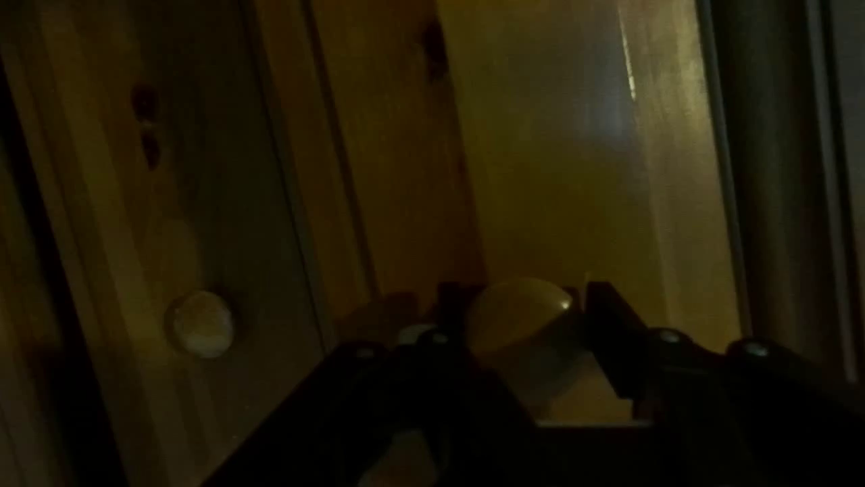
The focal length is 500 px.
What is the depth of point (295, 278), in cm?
32.5
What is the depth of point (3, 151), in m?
0.35
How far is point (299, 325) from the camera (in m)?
0.33
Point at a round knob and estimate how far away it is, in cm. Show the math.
Position in the image: (199, 315)
Edge pixels: (186, 295), (220, 355)
Size in pixels = sqrt((220 - 186)**2 + (355 - 295)**2) = 69 px
Actual size ~ 4.6 cm
Depth = focal length * actual size / size in pixels = 500 * 4.6 / 69 = 33.3 cm
